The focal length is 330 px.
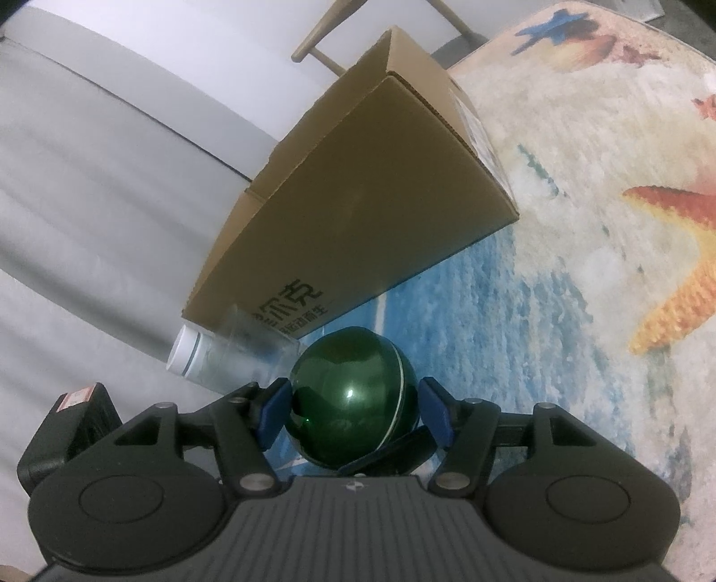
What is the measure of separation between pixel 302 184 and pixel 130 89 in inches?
59.32

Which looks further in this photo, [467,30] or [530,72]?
[467,30]

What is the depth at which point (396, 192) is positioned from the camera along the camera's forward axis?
0.18 metres

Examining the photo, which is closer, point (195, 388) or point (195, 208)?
point (195, 388)

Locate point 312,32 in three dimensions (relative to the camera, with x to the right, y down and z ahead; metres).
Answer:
(-0.122, -0.758, 0.695)

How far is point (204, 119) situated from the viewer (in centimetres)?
112.4

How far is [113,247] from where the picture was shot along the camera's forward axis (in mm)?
1003

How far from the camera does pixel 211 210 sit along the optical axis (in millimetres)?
1300

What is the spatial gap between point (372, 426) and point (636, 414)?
106mm

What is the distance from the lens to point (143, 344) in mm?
988

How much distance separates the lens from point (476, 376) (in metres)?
0.16

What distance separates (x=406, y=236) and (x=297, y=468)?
7.09 inches

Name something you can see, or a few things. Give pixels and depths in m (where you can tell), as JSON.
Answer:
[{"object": "ocean-print desk", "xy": [559, 313], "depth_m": 0.138}, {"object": "clear plastic bottle", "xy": [210, 353]}]

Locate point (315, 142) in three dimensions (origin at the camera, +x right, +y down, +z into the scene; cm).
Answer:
(-4.9, -20.0, 37.3)

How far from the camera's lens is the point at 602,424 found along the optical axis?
99mm

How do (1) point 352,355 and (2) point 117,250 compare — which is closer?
(1) point 352,355

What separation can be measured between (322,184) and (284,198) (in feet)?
0.09

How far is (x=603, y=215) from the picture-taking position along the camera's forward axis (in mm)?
135
